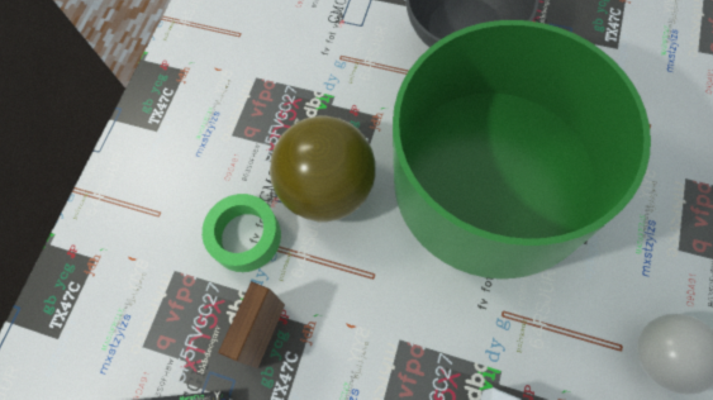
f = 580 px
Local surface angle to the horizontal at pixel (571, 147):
0 deg
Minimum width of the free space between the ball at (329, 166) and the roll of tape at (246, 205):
10 millimetres
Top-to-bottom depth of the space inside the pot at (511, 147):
76 millimetres
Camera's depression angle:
70 deg
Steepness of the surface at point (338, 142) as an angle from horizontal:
24 deg
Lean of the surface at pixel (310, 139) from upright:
79 deg
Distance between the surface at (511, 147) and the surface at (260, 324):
201 millimetres
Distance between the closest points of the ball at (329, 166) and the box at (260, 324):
49 millimetres
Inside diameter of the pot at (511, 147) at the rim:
130 millimetres
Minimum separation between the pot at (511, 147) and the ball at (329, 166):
11 millimetres
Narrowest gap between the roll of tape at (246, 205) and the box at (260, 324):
21 millimetres
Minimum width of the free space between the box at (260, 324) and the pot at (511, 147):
93 millimetres
